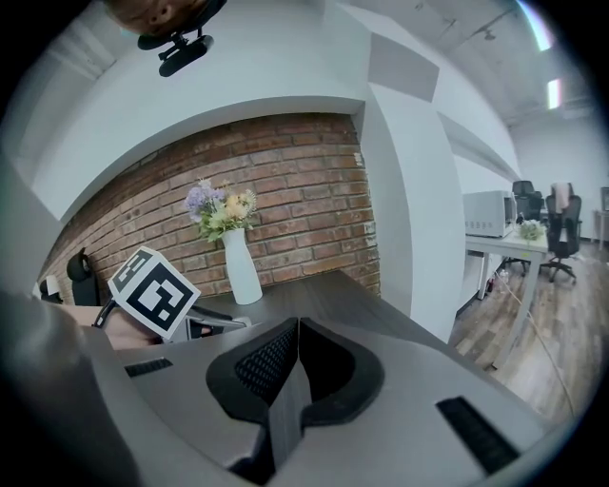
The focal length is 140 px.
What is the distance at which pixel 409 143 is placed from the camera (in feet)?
1.24

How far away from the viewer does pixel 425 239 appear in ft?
1.39

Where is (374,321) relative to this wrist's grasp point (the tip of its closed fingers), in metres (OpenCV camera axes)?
(0.156, 0.097, 0.147)

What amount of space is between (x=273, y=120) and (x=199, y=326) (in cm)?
71.4

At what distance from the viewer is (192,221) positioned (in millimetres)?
493

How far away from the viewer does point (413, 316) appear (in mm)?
454

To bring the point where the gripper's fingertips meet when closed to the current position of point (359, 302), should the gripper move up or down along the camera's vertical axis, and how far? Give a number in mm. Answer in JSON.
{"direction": "down", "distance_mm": 86}

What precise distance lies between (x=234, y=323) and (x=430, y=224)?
0.65 metres

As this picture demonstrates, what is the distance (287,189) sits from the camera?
1.750 feet

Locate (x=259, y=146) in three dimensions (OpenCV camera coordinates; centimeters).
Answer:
(-16.3, -40.1, 49.3)

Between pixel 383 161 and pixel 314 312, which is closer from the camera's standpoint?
pixel 314 312

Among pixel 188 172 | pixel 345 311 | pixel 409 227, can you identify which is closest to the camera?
pixel 345 311

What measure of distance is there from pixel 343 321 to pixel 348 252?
0.36 meters

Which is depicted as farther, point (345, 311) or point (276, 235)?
point (276, 235)

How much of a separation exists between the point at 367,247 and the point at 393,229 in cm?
14.3

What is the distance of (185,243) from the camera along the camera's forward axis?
497 mm

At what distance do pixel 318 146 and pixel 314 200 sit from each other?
9.14 inches

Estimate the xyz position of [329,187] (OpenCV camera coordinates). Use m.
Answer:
(0.118, -0.239, 0.552)

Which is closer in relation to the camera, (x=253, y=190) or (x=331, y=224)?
(x=253, y=190)

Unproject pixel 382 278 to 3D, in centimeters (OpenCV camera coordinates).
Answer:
(38.2, 14.7, 61.4)

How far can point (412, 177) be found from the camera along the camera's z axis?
39.2 centimetres

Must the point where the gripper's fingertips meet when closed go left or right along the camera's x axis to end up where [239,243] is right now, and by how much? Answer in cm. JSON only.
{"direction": "left", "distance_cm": 18.1}

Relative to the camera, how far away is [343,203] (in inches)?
22.30

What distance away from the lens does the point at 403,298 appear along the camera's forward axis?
0.49 metres

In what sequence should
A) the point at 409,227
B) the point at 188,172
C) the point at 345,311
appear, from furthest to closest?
the point at 188,172 > the point at 409,227 > the point at 345,311

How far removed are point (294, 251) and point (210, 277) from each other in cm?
35.9

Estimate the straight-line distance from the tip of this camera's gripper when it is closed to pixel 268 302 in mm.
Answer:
348
